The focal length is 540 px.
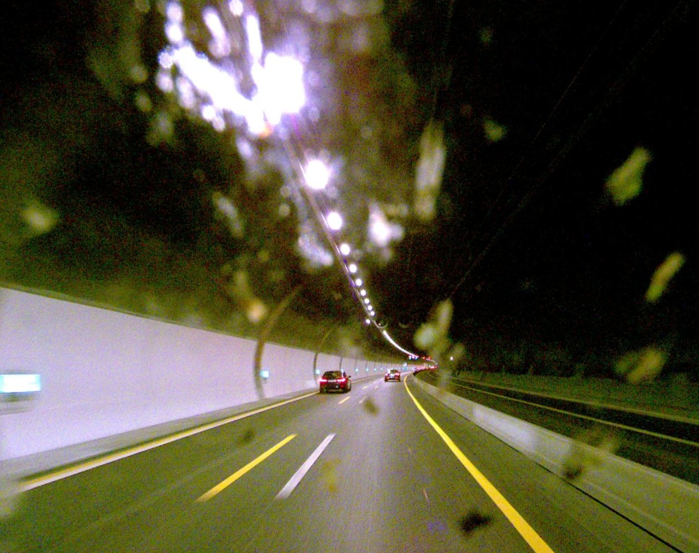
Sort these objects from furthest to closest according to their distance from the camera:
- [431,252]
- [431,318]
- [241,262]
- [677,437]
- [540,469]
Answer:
[431,318] → [431,252] → [241,262] → [677,437] → [540,469]

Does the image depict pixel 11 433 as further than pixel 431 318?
No

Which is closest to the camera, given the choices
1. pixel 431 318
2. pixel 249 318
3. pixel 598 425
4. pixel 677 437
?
pixel 677 437

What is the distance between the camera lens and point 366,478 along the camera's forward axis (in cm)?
714

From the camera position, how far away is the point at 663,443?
32.4 ft

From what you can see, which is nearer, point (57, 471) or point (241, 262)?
point (57, 471)

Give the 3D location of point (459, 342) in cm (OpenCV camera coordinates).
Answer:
(1510, 898, 7250)

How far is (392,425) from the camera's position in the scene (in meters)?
14.1

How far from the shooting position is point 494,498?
578 centimetres

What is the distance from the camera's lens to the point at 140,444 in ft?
36.0

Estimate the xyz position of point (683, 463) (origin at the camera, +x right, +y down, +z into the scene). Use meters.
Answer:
(5.15, 2.81, 7.75)

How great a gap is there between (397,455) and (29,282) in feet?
24.6

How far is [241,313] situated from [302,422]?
8.97m

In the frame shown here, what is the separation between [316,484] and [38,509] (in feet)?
10.5

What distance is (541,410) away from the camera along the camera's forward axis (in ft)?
59.1

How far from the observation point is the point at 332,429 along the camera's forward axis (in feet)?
43.8

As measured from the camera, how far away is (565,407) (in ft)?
63.6

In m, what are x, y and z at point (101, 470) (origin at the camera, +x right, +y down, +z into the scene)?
(-3.82, 2.95, 8.14)

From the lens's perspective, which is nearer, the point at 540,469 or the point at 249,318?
the point at 540,469

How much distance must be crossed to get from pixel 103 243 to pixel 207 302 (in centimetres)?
735

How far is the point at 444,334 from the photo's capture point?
3097 inches

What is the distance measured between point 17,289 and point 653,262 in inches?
688

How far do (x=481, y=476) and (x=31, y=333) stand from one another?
893 centimetres
